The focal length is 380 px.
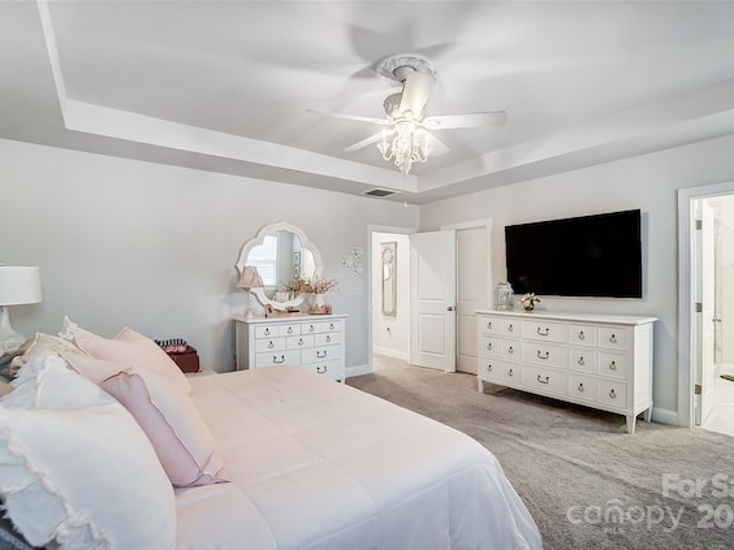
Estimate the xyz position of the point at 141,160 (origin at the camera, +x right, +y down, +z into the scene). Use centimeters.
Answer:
(-212, -108, 371)

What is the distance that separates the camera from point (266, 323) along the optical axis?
394 centimetres

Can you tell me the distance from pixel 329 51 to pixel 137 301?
9.44 ft

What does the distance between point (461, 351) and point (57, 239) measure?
4594mm

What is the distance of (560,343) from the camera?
3558 millimetres

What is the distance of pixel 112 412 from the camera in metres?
0.97

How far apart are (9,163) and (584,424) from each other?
5232 millimetres

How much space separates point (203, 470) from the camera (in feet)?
3.90

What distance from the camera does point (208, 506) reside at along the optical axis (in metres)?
1.08

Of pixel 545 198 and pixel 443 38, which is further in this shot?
pixel 545 198

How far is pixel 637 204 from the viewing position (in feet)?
11.5

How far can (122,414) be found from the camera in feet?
3.27

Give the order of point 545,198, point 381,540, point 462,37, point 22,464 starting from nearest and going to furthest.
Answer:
point 22,464
point 381,540
point 462,37
point 545,198

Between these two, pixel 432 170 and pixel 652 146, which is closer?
pixel 652 146

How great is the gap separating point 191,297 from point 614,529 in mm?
3840

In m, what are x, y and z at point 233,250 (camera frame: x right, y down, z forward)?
(-1.45, -0.27, 4.24)

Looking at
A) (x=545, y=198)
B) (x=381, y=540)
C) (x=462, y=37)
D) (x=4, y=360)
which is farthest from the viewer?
(x=545, y=198)

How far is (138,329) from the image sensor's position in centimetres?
370

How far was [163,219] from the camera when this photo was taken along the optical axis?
3838 mm

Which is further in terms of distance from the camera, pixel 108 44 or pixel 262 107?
pixel 262 107

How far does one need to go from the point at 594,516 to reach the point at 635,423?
1.73 m

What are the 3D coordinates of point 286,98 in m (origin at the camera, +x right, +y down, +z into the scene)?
(-0.59, -1.32, 2.89)

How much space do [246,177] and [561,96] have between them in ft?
10.4
